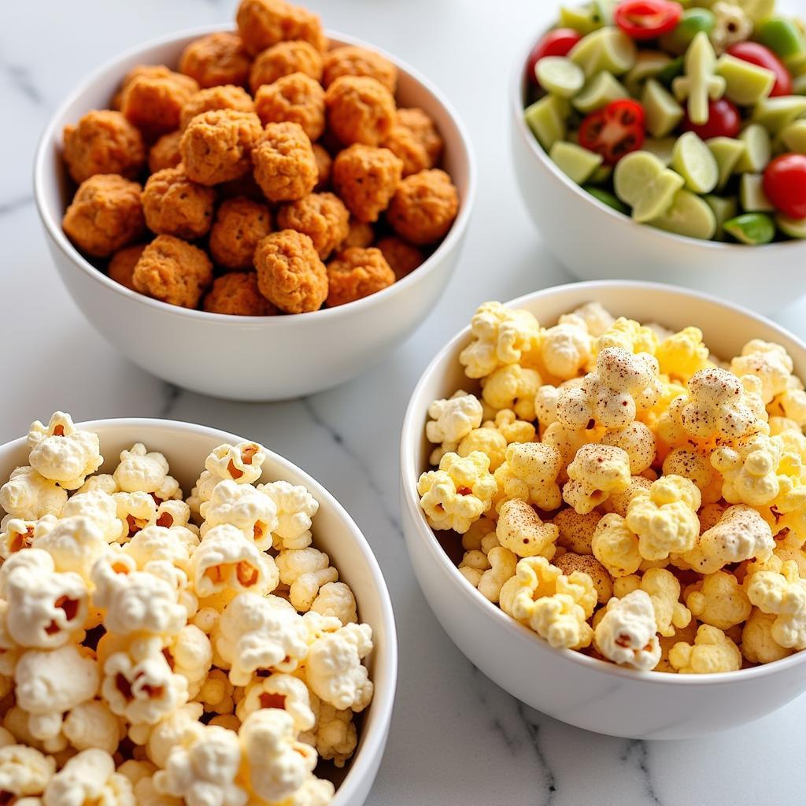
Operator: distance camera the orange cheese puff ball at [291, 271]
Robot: ~47.1cm
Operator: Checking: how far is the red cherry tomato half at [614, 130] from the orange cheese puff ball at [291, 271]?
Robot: ~14.7cm
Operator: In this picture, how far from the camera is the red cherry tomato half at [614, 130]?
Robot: ~53.9cm
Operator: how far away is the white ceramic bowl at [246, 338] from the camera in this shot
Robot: ~47.5cm
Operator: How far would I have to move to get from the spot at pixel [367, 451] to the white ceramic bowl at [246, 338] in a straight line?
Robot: ~7.1cm
